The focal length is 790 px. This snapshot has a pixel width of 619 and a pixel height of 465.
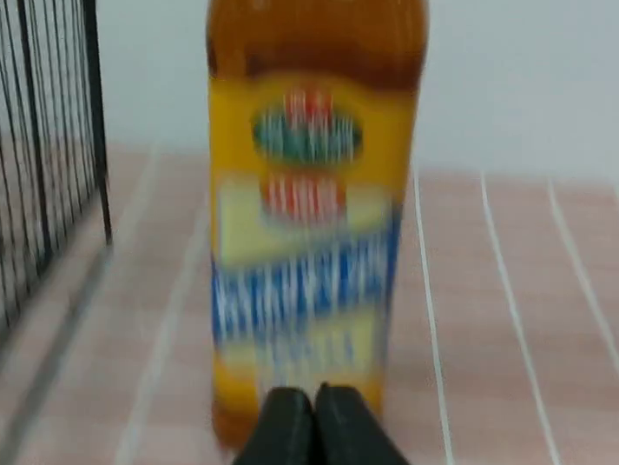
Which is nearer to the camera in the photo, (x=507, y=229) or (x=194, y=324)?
(x=194, y=324)

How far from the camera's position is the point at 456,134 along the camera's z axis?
1.911 ft

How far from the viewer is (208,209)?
1.719 ft

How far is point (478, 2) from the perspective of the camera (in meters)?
0.53

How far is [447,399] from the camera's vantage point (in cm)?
39.4

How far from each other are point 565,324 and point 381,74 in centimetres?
25.4

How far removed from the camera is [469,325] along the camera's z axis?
1.460 ft

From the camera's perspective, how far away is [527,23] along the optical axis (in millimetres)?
535

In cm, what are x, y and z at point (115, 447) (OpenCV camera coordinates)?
(-8.7, 9.6, 34.9)

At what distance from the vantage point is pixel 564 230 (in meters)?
0.54

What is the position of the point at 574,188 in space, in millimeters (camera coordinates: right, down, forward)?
(197, -33, 594)

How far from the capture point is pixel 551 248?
1.711 feet

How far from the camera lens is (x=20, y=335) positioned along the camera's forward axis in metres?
0.41

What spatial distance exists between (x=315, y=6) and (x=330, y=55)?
1.6cm

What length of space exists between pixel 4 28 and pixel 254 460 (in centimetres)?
38.5

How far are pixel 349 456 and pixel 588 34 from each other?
1.664ft

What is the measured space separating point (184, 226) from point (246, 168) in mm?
236

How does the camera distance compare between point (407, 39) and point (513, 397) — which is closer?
point (407, 39)

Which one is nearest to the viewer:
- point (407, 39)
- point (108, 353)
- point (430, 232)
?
point (407, 39)

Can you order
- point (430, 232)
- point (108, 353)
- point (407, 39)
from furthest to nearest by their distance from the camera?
point (430, 232)
point (108, 353)
point (407, 39)

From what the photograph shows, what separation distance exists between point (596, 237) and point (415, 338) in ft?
0.59

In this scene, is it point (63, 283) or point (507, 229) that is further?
point (507, 229)

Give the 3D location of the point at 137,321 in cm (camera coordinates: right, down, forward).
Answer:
(-9.3, 4.8, 42.1)
